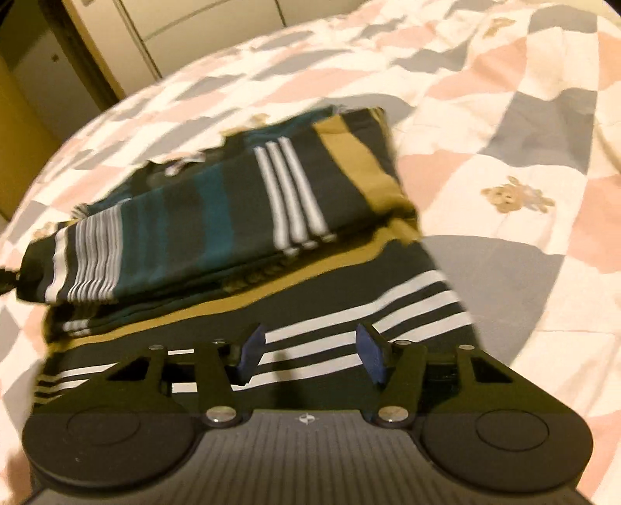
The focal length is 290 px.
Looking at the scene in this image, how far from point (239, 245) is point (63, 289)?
0.263 metres

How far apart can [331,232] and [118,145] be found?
62.4cm

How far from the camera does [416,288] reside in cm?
16.5

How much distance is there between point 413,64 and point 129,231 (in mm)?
507

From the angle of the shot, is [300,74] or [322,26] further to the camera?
[322,26]

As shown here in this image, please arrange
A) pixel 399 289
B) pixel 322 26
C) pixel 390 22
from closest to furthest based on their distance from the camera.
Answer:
pixel 399 289, pixel 390 22, pixel 322 26

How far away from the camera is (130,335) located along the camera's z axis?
22.7 cm

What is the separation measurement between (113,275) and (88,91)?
3380mm

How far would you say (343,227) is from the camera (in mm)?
202

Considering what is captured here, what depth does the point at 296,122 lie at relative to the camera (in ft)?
1.078

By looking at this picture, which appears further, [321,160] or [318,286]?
[321,160]

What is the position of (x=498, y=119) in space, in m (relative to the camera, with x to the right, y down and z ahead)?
(0.217, -0.167, 0.252)

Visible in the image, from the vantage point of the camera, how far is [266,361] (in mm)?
178

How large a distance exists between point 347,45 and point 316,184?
505mm

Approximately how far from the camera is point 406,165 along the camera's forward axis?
25.9 cm

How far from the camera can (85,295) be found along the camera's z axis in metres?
0.255

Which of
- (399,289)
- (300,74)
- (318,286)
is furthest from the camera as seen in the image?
(300,74)

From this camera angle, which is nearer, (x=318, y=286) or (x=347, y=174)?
(x=318, y=286)

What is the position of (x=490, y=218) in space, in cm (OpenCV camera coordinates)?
(14.0, -3.5, 19.2)

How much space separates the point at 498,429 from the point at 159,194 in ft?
1.201

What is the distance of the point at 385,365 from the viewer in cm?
8.9

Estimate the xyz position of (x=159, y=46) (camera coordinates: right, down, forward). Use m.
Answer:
(-0.971, -1.408, 1.286)

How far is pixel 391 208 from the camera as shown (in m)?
0.200
